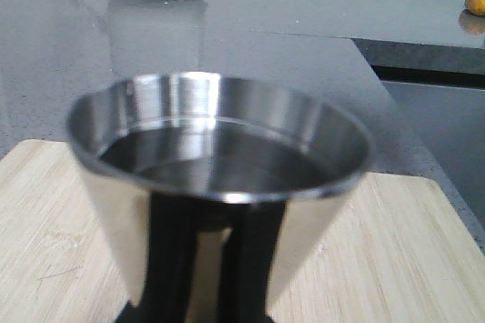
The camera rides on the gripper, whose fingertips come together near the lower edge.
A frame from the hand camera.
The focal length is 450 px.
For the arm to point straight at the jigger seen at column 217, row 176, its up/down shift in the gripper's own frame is 4.2 cm up.
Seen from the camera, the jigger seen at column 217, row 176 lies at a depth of 9.0 cm.
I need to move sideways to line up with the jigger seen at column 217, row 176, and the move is 0.5 cm to the right.
